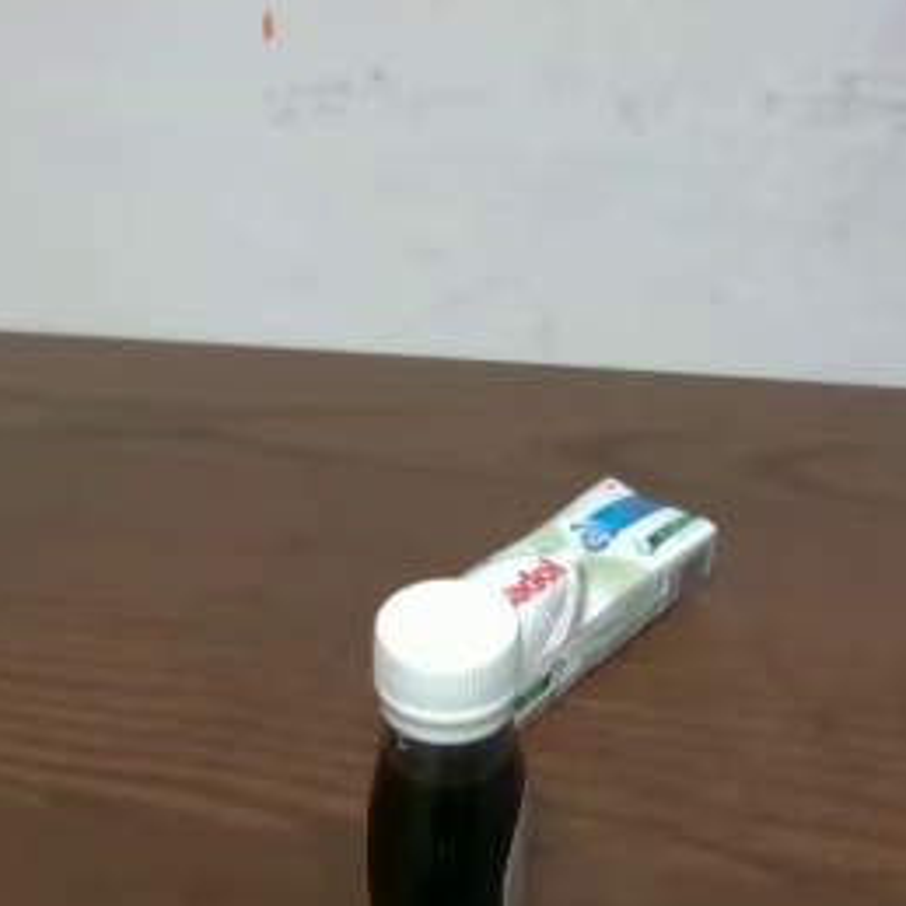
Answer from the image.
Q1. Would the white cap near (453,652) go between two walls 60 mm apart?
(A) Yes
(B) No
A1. (A) Yes

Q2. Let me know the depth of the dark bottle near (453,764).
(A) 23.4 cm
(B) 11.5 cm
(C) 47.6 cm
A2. (A) 23.4 cm

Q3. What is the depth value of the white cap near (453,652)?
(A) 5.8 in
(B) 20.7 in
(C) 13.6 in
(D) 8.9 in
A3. (D) 8.9 in

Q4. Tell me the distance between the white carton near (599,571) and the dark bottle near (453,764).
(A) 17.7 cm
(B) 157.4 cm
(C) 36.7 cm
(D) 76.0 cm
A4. (A) 17.7 cm

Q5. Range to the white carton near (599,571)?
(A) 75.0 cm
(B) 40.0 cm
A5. (B) 40.0 cm

